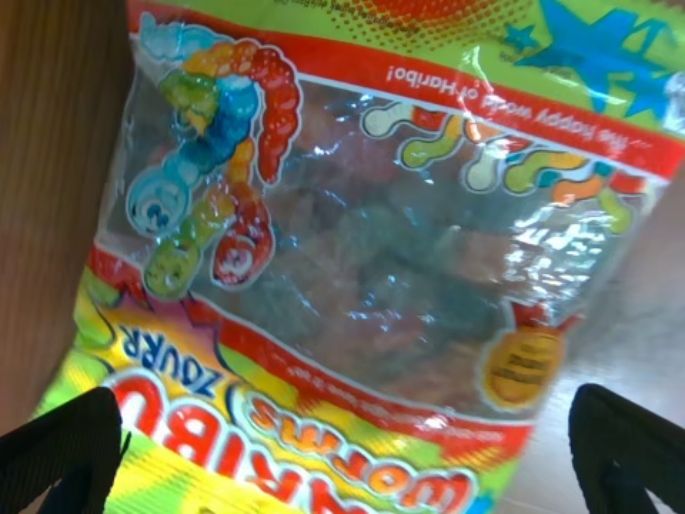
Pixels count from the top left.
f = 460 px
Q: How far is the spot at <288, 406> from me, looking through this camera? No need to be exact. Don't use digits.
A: twelve centimetres
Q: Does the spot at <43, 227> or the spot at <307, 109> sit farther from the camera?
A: the spot at <43, 227>
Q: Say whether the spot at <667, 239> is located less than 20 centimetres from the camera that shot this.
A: yes
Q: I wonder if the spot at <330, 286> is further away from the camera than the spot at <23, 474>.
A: yes
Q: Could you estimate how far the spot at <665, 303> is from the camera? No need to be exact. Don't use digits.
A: twelve centimetres
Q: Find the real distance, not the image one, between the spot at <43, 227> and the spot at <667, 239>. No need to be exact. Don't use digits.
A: eighteen centimetres
